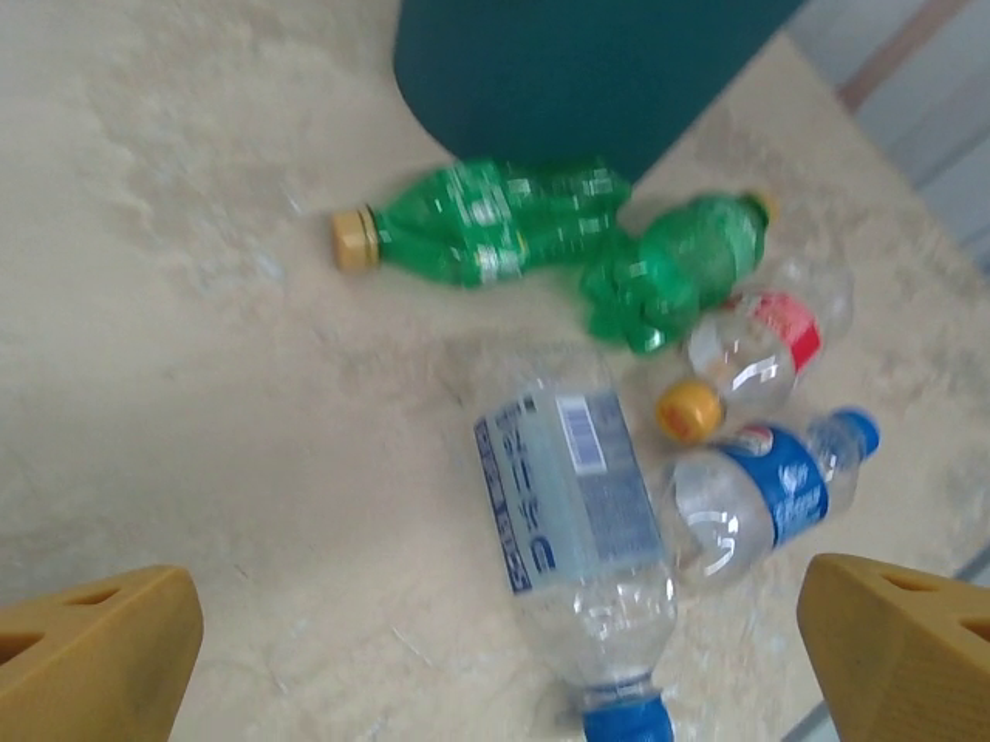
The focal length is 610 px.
For the yellow cap at (689,408), the width is 3.1 centimetres.
The barcode at (579,428) appears at a camera distance of 24.7 centimetres.
Along its longest axis, the green bottle at (480,223) measures 14.9 centimetres.
The green bottle at (480,223) has a depth from the camera of 30.3 centimetres.
